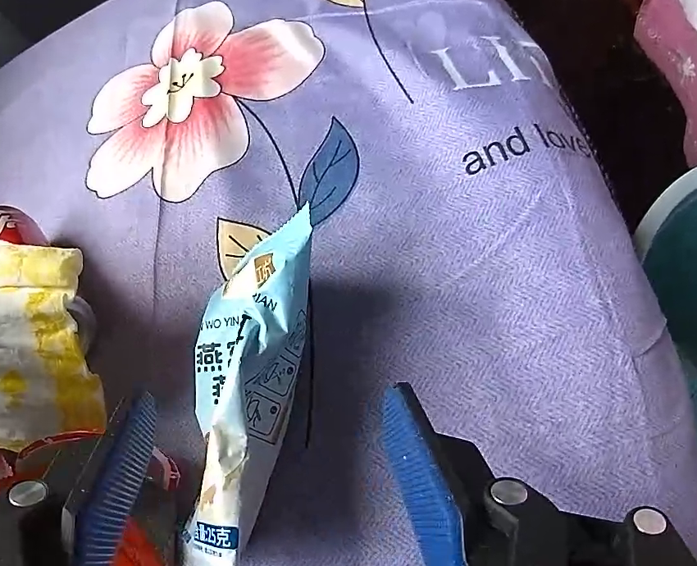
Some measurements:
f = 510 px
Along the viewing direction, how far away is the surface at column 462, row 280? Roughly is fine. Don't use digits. one hundred eighty-nine millimetres
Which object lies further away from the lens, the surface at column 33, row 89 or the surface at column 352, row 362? the surface at column 33, row 89
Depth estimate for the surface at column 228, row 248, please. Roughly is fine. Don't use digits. two hundred twenty-two millimetres
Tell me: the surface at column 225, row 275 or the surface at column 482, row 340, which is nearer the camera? the surface at column 482, row 340
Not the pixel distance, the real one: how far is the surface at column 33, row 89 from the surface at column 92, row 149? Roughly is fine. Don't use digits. one hundred forty-six millimetres
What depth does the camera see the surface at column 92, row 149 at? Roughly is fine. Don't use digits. two hundred eighty-nine millimetres
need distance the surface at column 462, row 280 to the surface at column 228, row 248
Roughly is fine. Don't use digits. one hundred four millimetres
